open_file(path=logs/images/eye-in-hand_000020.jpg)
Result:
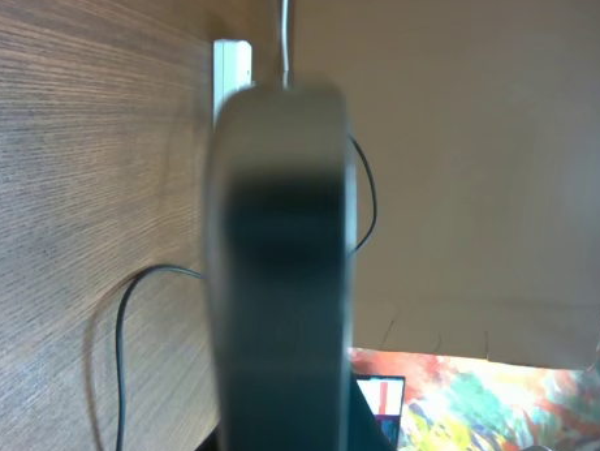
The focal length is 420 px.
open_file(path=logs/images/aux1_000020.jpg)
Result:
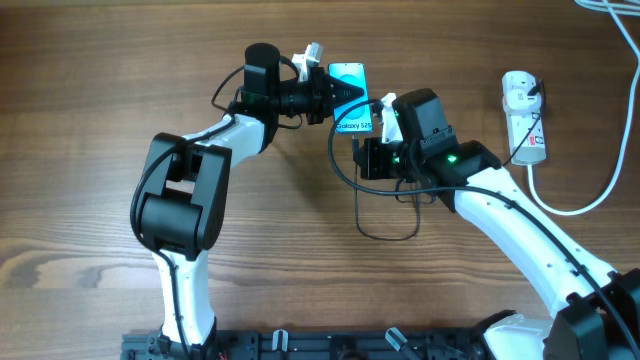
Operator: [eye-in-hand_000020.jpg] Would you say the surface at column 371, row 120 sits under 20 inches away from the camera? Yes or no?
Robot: no
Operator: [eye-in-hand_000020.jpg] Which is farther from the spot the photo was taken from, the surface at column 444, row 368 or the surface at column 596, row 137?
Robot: surface at column 444, row 368
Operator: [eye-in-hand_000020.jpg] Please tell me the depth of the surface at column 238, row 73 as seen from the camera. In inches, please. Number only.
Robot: 15.4
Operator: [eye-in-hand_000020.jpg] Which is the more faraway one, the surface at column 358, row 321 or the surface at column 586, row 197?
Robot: surface at column 358, row 321
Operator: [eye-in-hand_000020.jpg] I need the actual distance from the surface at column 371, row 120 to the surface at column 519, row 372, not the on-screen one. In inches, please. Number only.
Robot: 93.6
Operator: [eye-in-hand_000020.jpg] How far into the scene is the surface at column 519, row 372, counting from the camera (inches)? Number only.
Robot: 99.3
